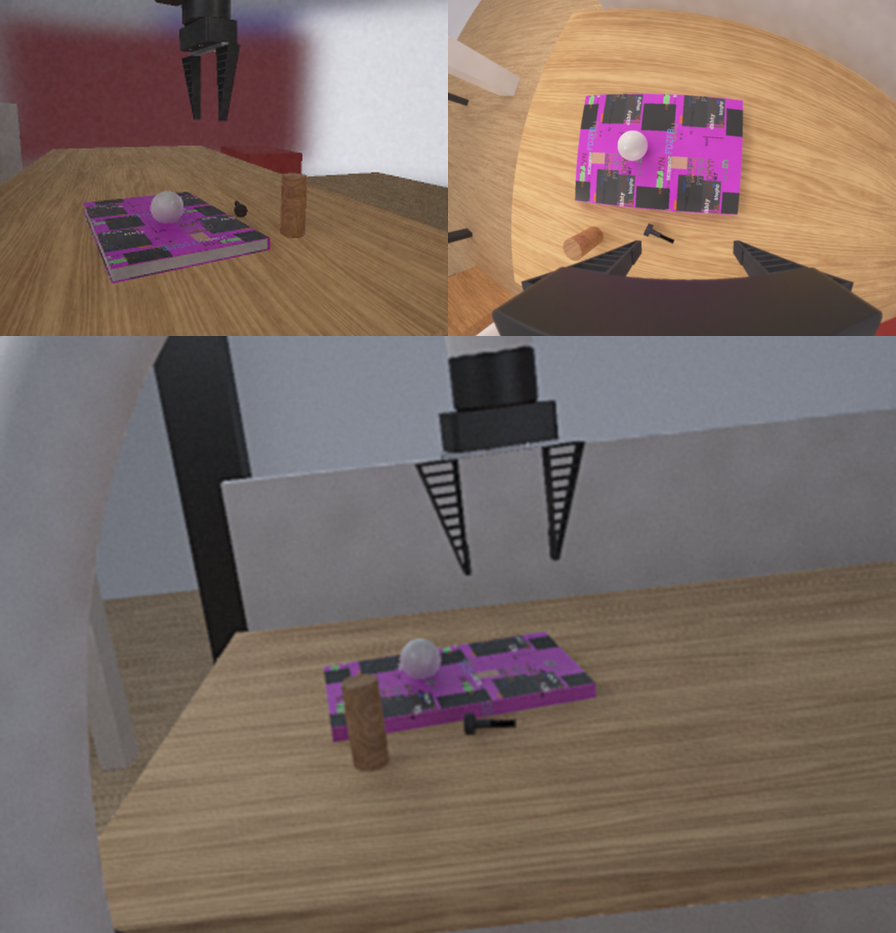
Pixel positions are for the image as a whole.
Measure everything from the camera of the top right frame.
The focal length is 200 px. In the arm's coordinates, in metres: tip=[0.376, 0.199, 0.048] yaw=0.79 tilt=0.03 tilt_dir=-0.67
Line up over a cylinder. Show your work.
Cylinder: at (582, 243)
Where the gripper would land: (687, 215)
Offset right in the image ≈ -0.134 m
Offset up in the image ≈ -0.029 m
Image right, in the arm's axes = (cos(yaw), sin(yaw)) = (cos(0.79), sin(0.79)) = (0.704, 0.710)
Image up, in the arm's axes = (-sin(yaw), cos(yaw)) = (-0.710, 0.704)
Move = offset right × image right + offset up × image up = -0.134 × (0.704, 0.710) + (-0.029) × (-0.710, 0.704) = (-0.074, -0.116) m
Goal = tip + move = (0.376, 0.199) + (-0.074, -0.116) = (0.302, 0.083) m
Distance to move = √((-0.074)² + (-0.116)²) = 0.138 m
Lined up before the move (within 0.02 m)? 0.138 ≥ 0.02, so no
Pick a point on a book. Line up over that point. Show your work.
Book: at (673, 158)
Where the gripper would land: (687, 215)
Offset right in the image ≈ -0.019 m
Offset up in the image ≈ 0.082 m
Image right, in the arm's axes = (cos(yaw), sin(yaw)) = (cos(0.79), sin(0.79)) = (0.704, 0.710)
Image up, in the arm's axes = (-sin(yaw), cos(yaw)) = (-0.710, 0.704)
Move = offset right × image right + offset up × image up = -0.019 × (0.704, 0.710) + 0.082 × (-0.710, 0.704) = (-0.072, 0.044) m
Goal = tip + move = (0.376, 0.199) + (-0.072, 0.044) = (0.304, 0.243) m
Distance to move = √((-0.072)² + 0.044²) = 0.084 m
Lined up before the move (within 0.02 m)? 0.084 ≥ 0.02, so no
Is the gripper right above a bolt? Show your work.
Bolt: at (656, 234)
Where the gripper would land: (687, 215)
Offset right in the image ≈ -0.044 m
Offset up in the image ≈ -0.025 m
Image right, in the arm's axes = (cos(yaw), sin(yaw)) = (cos(0.79), sin(0.79)) = (0.704, 0.710)
Image up, in the arm's axes = (-sin(yaw), cos(yaw)) = (-0.710, 0.704)
Move = offset right × image right + offset up × image up = -0.044 × (0.704, 0.710) + (-0.025) × (-0.710, 0.704) = (-0.013, -0.049) m
Goal = tip + move = (0.376, 0.199) + (-0.013, -0.049) = (0.363, 0.150) m
Distance to move = √((-0.013)² + (-0.049)²) = 0.051 m
Lined up (within 0.02 m)? 0.051 ≥ 0.02, so no
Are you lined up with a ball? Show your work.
Ball: at (632, 145)
Where the gripper would land: (687, 215)
Offset right in the image ≈ -0.067 m
Offset up in the image ≈ 0.095 m
Image right, in the arm's axes = (cos(yaw), sin(yaw)) = (cos(0.79), sin(0.79)) = (0.704, 0.710)
Image up, in the arm's axes = (-sin(yaw), cos(yaw)) = (-0.710, 0.704)
Move = offset right × image right + offset up × image up = -0.067 × (0.704, 0.710) + 0.095 × (-0.710, 0.704) = (-0.115, 0.019) m
Goal = tip + move = (0.376, 0.199) + (-0.115, 0.019) = (0.261, 0.218) m
Distance to move = √((-0.115)² + 0.019²) = 0.117 m
Lined up (within 0.02 m)? 0.117 ≥ 0.02, so no
